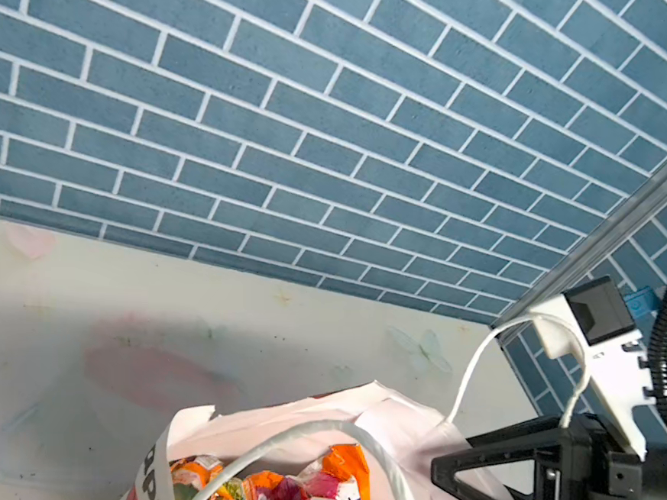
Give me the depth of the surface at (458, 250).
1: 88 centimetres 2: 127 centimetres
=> 1
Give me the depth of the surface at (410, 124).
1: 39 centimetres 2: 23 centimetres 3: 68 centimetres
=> 3
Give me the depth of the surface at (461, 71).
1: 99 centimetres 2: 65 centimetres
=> 2
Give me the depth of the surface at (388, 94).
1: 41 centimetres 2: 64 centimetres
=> 2
